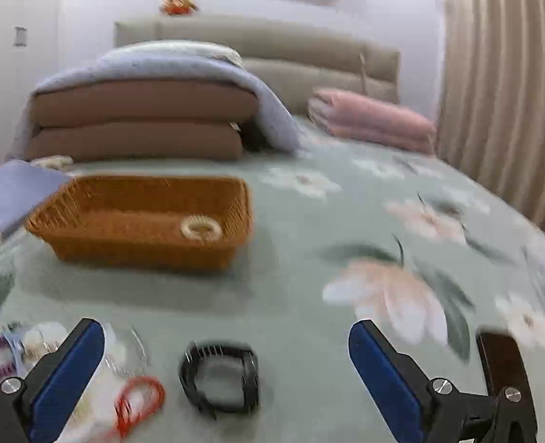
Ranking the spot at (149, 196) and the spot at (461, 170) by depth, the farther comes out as the spot at (461, 170).
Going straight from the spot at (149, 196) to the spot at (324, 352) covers 35.3cm.
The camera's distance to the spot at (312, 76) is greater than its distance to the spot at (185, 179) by 129.3cm.
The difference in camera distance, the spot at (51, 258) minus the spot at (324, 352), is 5.2cm.
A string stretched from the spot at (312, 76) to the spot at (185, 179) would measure 160.8cm.
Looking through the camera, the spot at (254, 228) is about 47.6cm away.
